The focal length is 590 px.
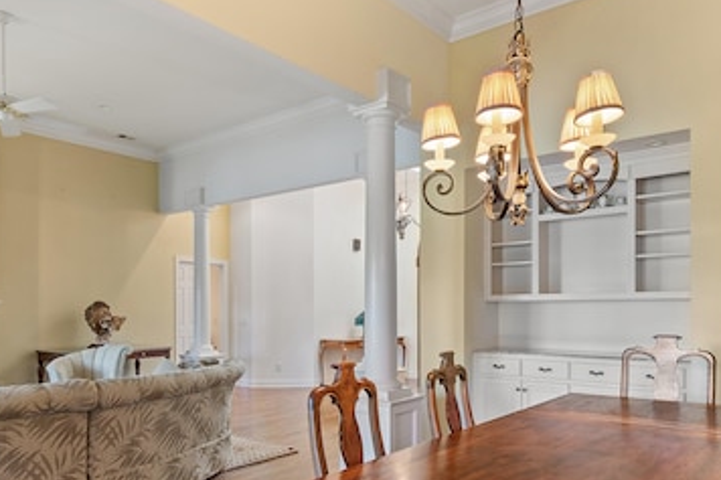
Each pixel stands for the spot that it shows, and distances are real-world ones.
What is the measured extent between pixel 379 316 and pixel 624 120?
7.02 feet

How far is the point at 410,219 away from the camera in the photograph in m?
8.52

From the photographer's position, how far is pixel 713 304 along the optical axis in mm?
3955

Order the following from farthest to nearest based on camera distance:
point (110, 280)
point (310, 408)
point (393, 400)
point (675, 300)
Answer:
point (110, 280) > point (675, 300) > point (393, 400) > point (310, 408)

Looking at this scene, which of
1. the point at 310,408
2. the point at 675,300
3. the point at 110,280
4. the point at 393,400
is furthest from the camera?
the point at 110,280

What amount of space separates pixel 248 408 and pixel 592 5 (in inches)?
208

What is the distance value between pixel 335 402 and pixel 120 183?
6.50m

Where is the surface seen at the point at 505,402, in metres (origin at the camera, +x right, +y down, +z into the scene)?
(1.13, 1.30, 4.70)

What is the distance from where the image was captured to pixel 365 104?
4089 millimetres

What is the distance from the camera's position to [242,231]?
9.26 m

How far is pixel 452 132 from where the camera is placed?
2.54m

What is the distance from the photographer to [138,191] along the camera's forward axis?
7.77m

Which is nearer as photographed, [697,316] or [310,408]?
[310,408]

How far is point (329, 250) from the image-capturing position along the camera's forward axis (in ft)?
32.0

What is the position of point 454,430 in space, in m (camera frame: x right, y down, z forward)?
(0.39, 0.81, 2.45)

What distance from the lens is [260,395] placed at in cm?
792

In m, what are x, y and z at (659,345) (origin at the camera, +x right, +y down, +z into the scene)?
(1.68, 0.62, 3.50)

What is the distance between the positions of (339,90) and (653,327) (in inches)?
118

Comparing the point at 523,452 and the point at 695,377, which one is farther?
the point at 695,377

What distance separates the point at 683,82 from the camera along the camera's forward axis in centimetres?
419

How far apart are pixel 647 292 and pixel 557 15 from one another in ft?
6.97

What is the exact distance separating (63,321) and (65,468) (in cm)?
427
